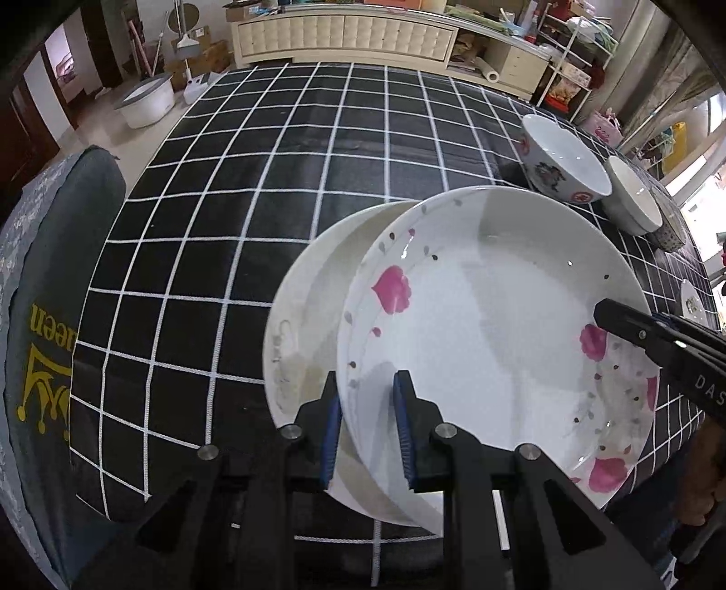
Prompt: How far from the surface at <291, 469> is the surface at <390, 90>?
Response: ~38.1 cm.

Prompt: how far away is the surface at <136, 254> from the camera in this shot
Response: ~16.4 cm.

Prompt: For this image, determine the depth of the surface at <507, 317>.
Response: ~14.3 cm.

